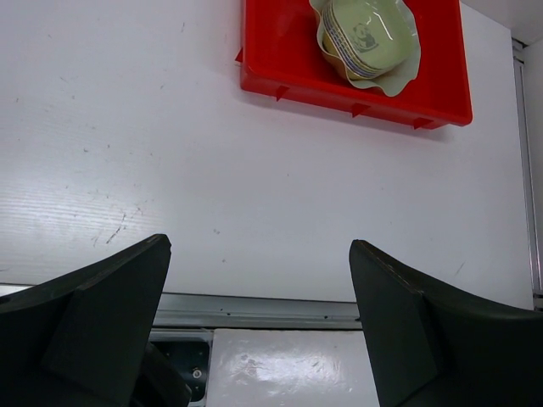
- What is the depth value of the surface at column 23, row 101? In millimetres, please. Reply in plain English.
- The distance from the camera to the surface at column 23, row 101 is 384 millimetres.
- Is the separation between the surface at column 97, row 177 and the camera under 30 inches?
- Yep
